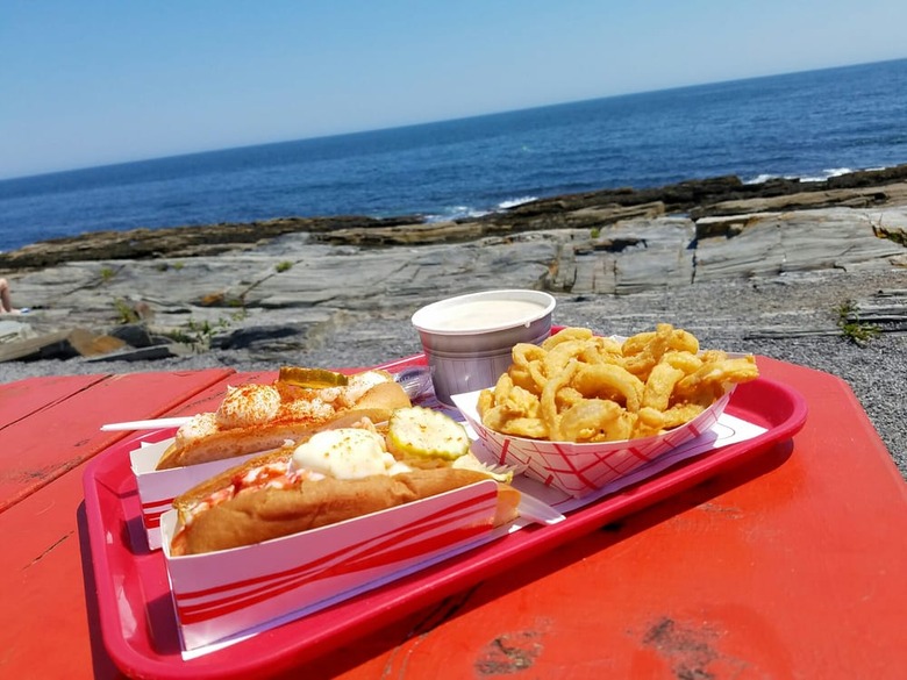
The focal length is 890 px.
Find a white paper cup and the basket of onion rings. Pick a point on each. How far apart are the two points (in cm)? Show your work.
White paper cup: at (479, 336), depth ≈ 60.9 cm
Basket of onion rings: at (602, 402), depth ≈ 47.8 cm
Gap in the image plane ≈ 7.2 cm
Depth gap = 60.9 − 47.8 = 13.1 cm
Total distance = √(gap in the image plane² + depth gap²) = √(7.2² + 13.1²) = 14.9 cm
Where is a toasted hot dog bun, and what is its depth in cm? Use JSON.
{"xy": [318, 506], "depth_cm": 41.4}
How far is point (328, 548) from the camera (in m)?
0.406
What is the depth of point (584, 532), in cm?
46.0
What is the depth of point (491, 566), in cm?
42.9
